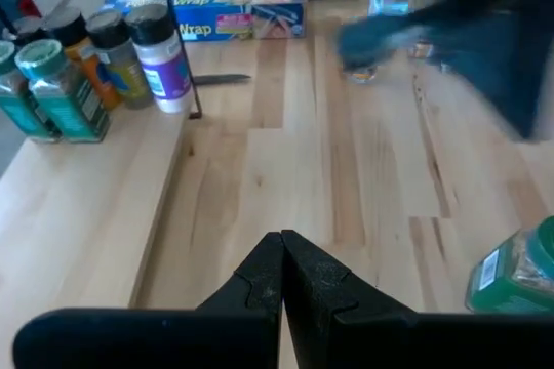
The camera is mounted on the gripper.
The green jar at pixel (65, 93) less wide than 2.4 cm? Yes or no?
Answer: No
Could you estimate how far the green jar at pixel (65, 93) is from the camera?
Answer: Approximately 32.6 cm
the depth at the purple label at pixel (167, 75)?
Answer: Approximately 35.7 cm
